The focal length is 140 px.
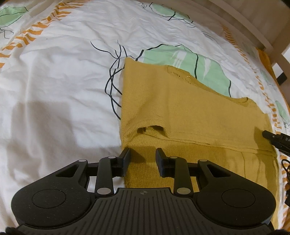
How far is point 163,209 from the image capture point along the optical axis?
49 millimetres

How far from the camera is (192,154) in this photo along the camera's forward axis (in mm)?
157

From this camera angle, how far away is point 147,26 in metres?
0.301

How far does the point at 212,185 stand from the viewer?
61mm

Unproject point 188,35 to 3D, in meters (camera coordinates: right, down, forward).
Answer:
(0.146, -0.281, 0.358)

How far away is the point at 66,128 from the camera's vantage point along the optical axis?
0.123 metres

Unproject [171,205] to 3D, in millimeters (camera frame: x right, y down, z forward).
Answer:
(13, 37, 51)

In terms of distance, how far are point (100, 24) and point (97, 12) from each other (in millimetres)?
99

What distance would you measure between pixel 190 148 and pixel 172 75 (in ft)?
0.432

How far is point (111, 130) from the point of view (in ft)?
0.462

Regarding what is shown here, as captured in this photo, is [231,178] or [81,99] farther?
[81,99]

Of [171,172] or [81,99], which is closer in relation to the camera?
[171,172]

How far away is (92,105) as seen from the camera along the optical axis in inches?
5.87

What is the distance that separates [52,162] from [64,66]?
13.9 centimetres

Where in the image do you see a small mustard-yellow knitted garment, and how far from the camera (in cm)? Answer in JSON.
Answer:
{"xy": [190, 112], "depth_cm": 18.4}

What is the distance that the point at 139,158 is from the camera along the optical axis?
5.50 inches

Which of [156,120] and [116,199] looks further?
[156,120]

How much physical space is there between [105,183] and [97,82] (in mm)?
139
